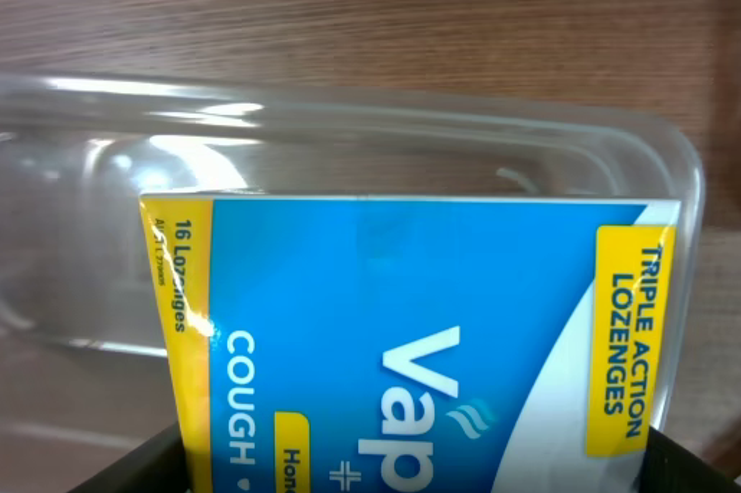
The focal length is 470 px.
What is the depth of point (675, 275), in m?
0.209
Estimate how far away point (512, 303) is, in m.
0.070
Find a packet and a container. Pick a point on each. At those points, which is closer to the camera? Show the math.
Packet: pixel (415, 337), depth ≈ 7.1 cm
Container: pixel (85, 140), depth ≈ 22.1 cm
Comparison: 7.1 < 22.1
Closer: packet
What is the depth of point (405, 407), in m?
0.071
